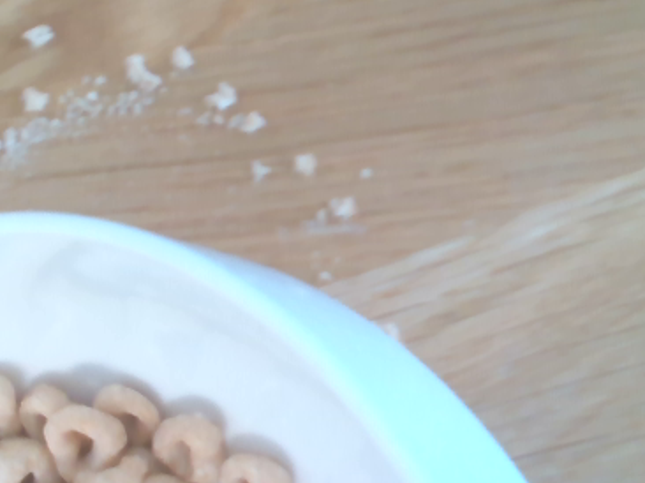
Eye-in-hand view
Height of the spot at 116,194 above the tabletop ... 0.000 m.
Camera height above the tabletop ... 0.180 m.
